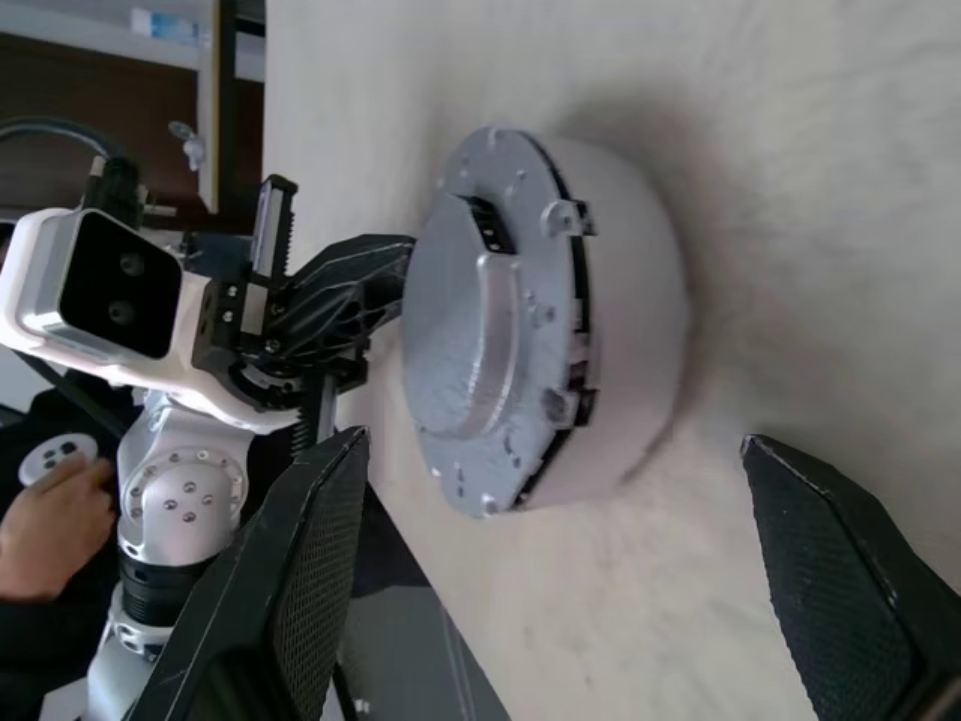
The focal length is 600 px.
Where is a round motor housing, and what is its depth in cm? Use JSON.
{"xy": [545, 316], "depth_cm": 9.8}
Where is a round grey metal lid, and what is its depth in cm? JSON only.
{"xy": [488, 322], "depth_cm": 10.5}
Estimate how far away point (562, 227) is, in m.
0.094
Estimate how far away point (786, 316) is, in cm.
9.4
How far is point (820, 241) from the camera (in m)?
0.088
